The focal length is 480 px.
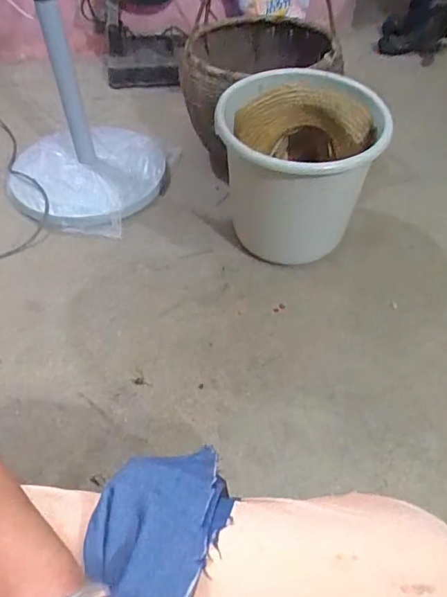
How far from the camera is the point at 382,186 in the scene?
1.369 m

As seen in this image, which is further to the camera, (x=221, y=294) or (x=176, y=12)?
(x=176, y=12)

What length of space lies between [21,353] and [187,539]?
28.69 inches

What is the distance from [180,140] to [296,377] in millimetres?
856

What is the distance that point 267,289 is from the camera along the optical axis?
1.091 metres

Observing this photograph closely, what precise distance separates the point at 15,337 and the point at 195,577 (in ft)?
2.578

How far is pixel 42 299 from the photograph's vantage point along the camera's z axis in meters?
1.063

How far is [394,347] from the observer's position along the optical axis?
98.2cm

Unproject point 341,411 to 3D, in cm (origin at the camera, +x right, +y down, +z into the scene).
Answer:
(21.6, 20.8, 87.4)

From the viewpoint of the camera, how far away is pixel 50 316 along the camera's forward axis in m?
1.033

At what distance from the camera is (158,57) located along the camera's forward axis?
167.8 centimetres

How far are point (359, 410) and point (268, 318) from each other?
0.276 metres

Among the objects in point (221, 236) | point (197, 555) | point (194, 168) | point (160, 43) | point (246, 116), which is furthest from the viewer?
point (160, 43)

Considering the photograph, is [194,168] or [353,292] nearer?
[353,292]

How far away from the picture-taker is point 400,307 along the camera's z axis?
1039mm

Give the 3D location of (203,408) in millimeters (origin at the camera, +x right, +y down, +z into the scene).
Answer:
(-38, 207, 898)

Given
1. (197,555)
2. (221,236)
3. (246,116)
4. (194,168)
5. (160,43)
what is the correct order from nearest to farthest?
1. (197,555)
2. (246,116)
3. (221,236)
4. (194,168)
5. (160,43)

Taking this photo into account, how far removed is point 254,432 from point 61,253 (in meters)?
0.637

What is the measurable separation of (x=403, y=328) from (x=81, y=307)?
700mm

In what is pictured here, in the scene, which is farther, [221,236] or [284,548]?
[221,236]

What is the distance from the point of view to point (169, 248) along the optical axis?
1.181 m

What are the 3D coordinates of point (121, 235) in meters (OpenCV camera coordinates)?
(-0.256, -0.157, 1.197)

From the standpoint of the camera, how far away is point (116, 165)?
4.237 feet
